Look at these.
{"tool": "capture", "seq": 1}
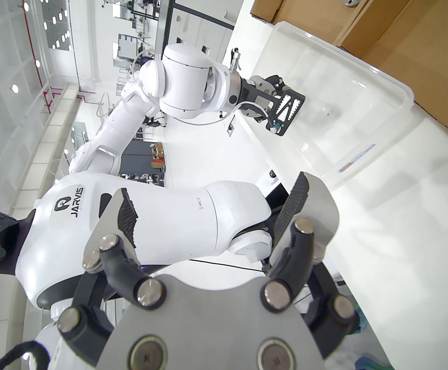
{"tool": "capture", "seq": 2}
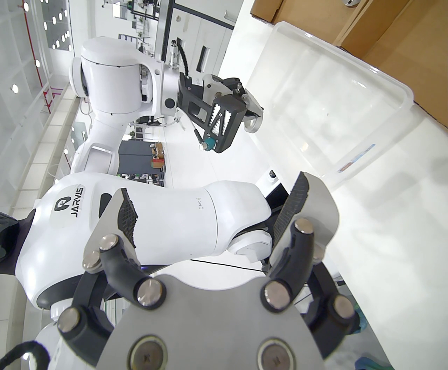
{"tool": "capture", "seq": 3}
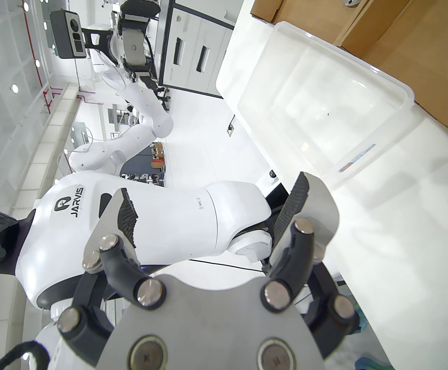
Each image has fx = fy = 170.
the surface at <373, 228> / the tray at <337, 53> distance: 282 mm.
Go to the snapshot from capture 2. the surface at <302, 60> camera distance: 370 mm.
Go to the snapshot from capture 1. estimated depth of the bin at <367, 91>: 260 mm.
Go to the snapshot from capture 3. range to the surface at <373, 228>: 261 mm.
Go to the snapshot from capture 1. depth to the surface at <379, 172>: 251 mm.
